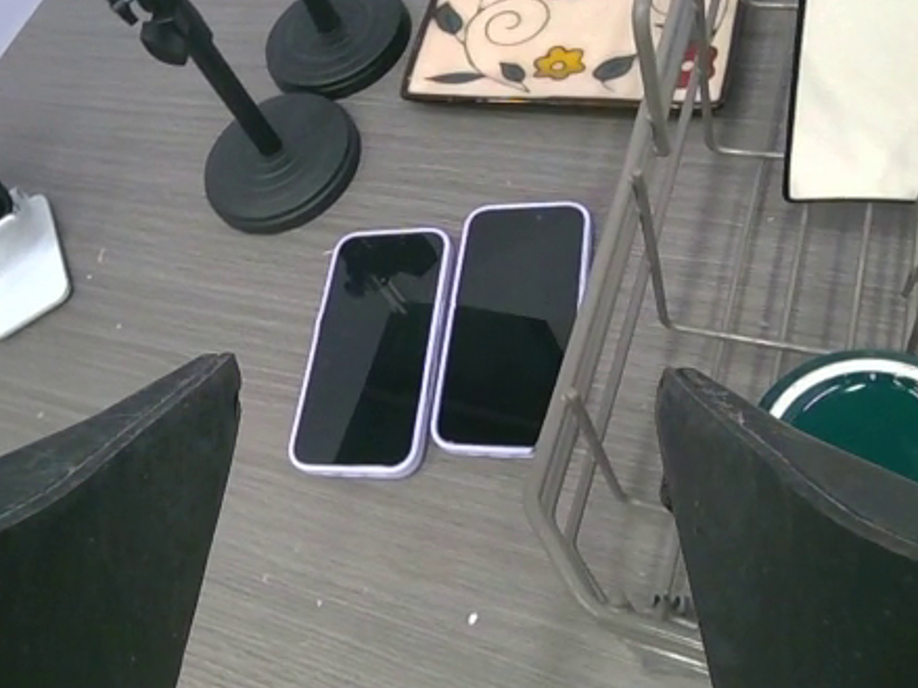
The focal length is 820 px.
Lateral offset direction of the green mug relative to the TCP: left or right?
Right, no doubt.

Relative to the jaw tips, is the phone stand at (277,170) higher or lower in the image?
The phone stand at (277,170) is higher in the image.

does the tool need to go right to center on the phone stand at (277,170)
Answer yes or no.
no

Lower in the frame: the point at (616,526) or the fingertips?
The point at (616,526) is lower in the frame.

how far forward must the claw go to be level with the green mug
I'd say 2.1 inches.

